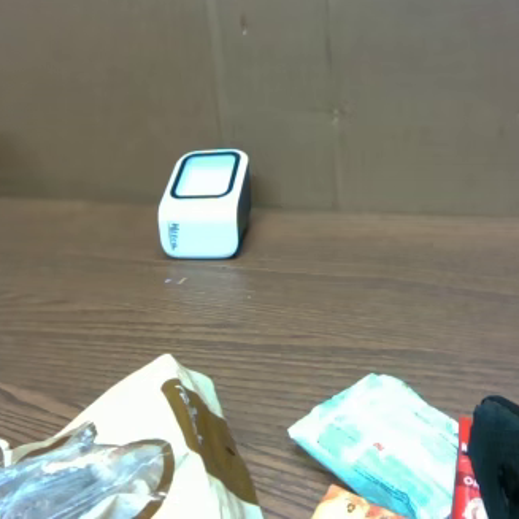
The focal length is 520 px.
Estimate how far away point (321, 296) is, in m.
0.475
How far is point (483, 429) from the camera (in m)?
0.091
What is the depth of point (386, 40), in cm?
54.5
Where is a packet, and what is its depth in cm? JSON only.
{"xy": [376, 434], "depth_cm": 29.1}
